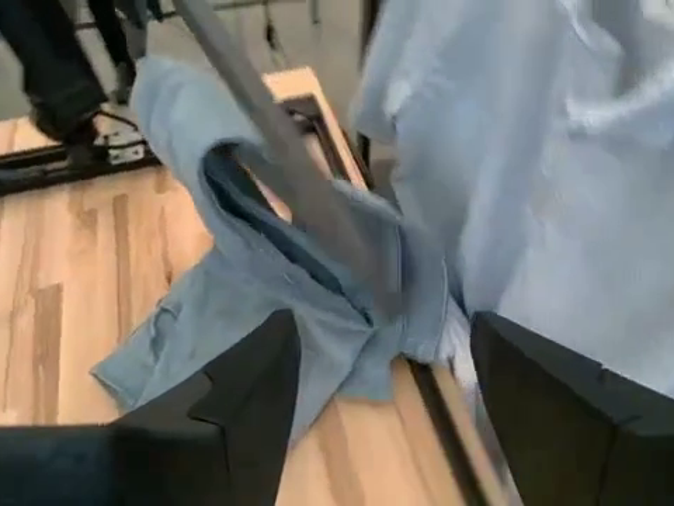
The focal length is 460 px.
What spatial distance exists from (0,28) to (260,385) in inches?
27.01

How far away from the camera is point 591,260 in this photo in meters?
0.311

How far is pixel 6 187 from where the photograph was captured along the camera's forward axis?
27.21 inches

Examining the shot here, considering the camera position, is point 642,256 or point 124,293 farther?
point 124,293

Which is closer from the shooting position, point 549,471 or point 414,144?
point 549,471

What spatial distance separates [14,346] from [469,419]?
55.0 centimetres

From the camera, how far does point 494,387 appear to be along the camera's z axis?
9.3cm

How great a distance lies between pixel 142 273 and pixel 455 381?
1.417 feet

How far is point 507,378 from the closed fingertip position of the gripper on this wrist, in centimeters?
3.0

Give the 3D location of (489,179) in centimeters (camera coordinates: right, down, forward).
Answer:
(13.9, -6.7, 41.0)

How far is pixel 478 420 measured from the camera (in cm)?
50.8

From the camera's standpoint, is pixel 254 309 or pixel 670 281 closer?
pixel 670 281

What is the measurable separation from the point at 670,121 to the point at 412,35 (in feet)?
0.930

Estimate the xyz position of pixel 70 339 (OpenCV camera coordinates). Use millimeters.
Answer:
(-328, 107, 564)

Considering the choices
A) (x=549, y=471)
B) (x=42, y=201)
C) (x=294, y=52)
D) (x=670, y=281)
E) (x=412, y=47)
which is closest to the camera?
(x=549, y=471)

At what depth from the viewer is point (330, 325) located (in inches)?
21.23

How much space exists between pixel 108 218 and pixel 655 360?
67.6 cm

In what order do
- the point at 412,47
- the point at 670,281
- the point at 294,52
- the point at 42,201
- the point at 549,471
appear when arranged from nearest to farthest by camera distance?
1. the point at 549,471
2. the point at 670,281
3. the point at 412,47
4. the point at 42,201
5. the point at 294,52

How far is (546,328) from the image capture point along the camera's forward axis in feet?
1.228

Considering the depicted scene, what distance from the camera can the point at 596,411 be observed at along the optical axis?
0.062m

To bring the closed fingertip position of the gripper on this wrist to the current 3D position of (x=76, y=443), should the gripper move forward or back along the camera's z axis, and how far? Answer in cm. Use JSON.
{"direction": "back", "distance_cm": 7.4}

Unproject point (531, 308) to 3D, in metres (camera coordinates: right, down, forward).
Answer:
(0.168, 0.048, 0.386)

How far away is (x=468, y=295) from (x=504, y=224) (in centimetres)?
11.9

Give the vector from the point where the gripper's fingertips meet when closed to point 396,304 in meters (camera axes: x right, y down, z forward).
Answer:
(0.057, 0.041, 0.419)

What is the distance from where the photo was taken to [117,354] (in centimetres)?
53.7

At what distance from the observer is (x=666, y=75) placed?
21.2cm

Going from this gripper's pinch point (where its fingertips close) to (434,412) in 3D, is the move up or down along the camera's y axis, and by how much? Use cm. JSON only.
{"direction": "down", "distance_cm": 16.3}
